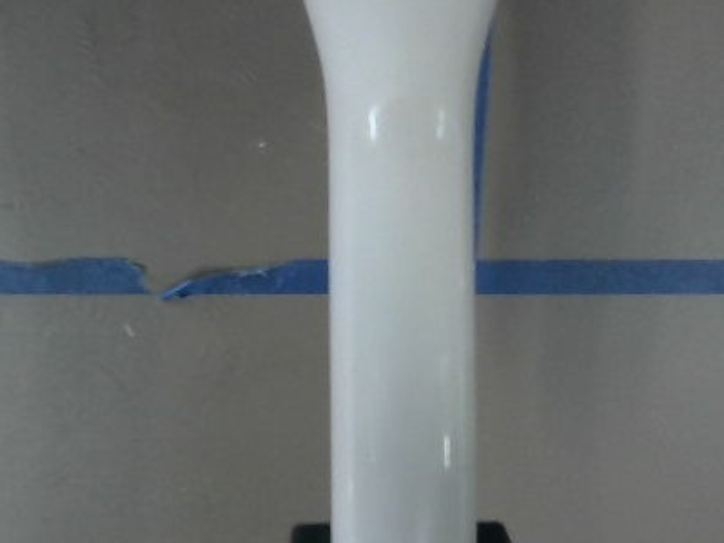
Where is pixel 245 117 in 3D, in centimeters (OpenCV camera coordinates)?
(-2.9, -3.8, 20.8)

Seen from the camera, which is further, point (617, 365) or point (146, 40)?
point (617, 365)

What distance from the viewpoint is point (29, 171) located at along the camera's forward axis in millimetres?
207

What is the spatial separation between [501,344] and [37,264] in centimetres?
12.6

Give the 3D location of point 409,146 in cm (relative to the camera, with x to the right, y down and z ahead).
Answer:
(0.7, -2.0, 13.3)

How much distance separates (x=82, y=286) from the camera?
0.712 feet

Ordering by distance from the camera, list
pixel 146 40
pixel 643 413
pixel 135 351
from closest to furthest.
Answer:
pixel 146 40 < pixel 135 351 < pixel 643 413

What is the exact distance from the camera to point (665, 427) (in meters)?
0.247

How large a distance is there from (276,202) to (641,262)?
0.100m

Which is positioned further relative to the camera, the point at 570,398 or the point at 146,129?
the point at 570,398

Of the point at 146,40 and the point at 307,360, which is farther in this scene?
the point at 307,360

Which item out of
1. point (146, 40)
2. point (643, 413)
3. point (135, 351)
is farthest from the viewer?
point (643, 413)

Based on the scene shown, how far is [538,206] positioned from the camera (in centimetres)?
22.2

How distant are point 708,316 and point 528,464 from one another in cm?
6.6

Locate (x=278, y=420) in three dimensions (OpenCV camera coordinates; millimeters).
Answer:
(-23, 42, 234)

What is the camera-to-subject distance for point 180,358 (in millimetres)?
226

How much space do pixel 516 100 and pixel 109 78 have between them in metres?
0.101

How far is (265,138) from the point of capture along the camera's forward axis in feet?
0.689

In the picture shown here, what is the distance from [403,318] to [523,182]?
0.098 m

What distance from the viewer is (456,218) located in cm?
13.6

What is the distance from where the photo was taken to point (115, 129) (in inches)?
8.10

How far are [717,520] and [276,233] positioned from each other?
16.2 centimetres

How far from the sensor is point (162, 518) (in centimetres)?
24.0
